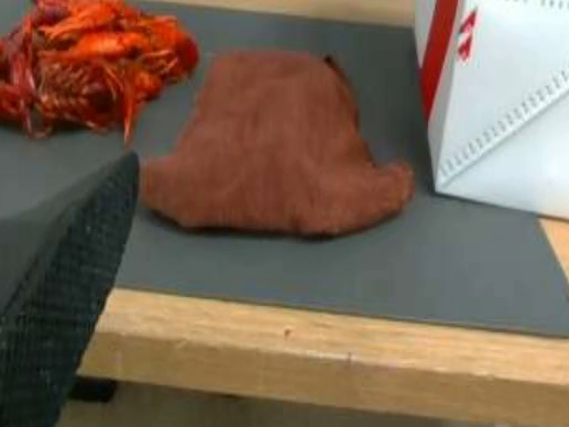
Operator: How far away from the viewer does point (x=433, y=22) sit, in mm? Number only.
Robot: 371
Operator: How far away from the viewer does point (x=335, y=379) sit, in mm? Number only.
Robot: 252
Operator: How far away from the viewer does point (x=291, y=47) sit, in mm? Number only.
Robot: 548
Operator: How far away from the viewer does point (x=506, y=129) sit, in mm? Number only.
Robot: 321
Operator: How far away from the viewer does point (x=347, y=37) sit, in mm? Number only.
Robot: 588
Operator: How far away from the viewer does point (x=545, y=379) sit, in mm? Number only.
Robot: 246
